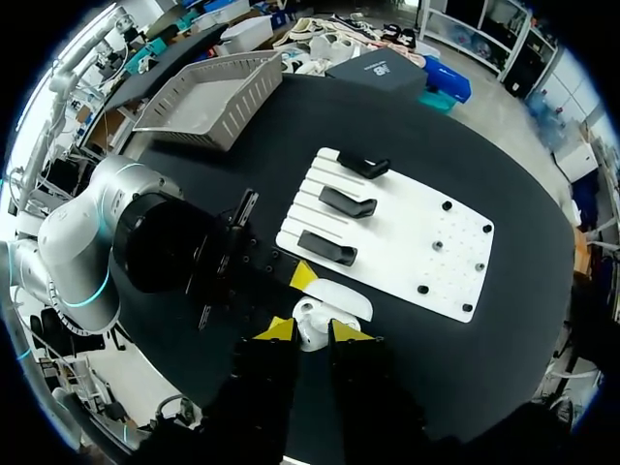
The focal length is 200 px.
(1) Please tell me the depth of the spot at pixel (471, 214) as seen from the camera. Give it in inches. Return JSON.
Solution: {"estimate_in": 9.2}
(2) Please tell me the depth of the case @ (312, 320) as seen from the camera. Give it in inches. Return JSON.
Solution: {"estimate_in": 5.3}
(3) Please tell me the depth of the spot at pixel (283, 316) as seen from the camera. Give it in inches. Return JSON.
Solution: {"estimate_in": 5.7}
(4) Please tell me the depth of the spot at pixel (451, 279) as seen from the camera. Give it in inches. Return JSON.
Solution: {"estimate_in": 8.9}
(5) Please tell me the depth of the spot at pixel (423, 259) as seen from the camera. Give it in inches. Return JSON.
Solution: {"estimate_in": 9.3}
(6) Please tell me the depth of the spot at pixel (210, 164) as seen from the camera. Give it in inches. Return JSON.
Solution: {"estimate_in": 12.5}
